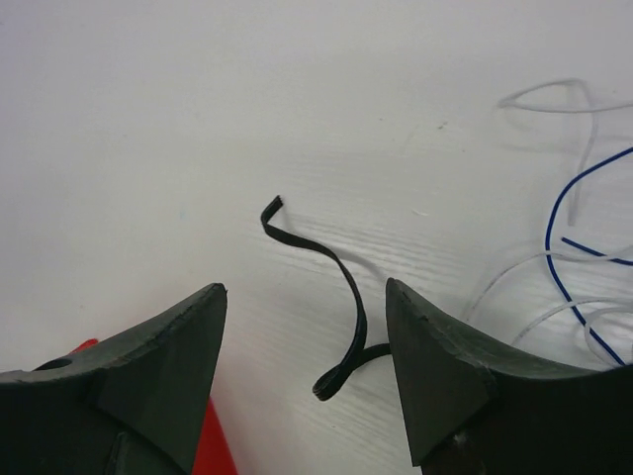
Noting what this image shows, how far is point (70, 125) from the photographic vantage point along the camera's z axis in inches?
14.38

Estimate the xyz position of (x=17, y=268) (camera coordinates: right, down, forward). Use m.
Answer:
(-0.287, 0.027, 0.368)

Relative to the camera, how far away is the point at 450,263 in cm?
20.2

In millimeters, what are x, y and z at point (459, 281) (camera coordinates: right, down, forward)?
(72, 21, 199)

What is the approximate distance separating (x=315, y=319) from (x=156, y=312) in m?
0.13

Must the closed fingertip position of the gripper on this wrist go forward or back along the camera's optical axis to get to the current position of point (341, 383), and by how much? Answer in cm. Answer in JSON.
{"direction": "forward", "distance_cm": 2.6}

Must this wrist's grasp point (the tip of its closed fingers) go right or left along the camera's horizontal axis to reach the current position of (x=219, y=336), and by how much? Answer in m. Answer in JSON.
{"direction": "left", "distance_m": 0.030}

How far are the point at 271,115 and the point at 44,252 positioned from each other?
0.26m

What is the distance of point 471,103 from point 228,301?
0.19 m

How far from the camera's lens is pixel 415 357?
104 millimetres

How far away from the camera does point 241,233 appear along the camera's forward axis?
0.26 m

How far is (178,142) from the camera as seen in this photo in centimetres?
30.0

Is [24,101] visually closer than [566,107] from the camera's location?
No

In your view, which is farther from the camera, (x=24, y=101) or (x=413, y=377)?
(x=24, y=101)

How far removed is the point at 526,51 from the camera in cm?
20.1

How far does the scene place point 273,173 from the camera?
25.8 cm

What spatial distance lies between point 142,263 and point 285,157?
140 mm

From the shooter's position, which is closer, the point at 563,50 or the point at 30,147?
the point at 563,50

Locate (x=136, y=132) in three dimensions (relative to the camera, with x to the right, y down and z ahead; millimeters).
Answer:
(-151, -90, 323)

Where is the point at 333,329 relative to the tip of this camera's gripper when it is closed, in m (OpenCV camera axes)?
(0.014, 0.032, 0.075)

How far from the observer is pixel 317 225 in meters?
0.24

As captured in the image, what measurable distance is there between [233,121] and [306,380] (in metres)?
0.18

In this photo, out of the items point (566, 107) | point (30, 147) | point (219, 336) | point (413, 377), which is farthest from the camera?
point (30, 147)

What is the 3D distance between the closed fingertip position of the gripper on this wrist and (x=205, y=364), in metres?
0.04

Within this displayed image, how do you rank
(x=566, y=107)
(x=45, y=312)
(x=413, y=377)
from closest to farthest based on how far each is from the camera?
(x=413, y=377)
(x=566, y=107)
(x=45, y=312)

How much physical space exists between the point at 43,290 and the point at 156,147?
6.75 inches

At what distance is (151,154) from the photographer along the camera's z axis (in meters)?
0.31
